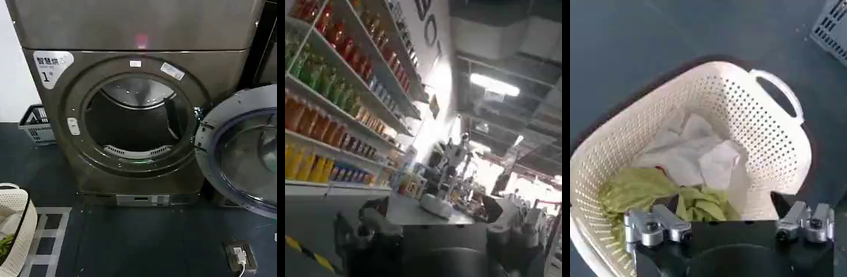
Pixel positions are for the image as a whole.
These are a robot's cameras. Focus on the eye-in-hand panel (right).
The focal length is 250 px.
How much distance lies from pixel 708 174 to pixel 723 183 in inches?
1.59

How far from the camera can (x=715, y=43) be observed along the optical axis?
81.3 cm

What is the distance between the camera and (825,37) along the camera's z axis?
890mm

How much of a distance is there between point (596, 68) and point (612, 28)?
0.507 ft

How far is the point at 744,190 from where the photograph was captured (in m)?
0.599

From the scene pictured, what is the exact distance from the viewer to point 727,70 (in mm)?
484

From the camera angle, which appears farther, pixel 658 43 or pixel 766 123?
pixel 658 43

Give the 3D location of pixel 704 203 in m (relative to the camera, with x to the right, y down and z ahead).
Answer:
(-0.008, 0.123, 0.470)

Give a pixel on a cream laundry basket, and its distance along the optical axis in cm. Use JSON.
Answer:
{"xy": [777, 151], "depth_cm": 53.6}

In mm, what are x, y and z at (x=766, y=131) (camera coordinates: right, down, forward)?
(126, -14, 542)

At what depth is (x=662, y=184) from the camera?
48.5 cm

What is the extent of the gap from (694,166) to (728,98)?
165 millimetres

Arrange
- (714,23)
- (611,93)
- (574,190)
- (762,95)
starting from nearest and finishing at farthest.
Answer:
(574,190)
(762,95)
(611,93)
(714,23)

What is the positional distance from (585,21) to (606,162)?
1.671ft

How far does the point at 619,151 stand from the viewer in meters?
0.466

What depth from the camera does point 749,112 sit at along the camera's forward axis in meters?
0.553

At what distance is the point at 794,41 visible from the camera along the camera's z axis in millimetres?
909

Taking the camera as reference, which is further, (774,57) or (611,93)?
(774,57)
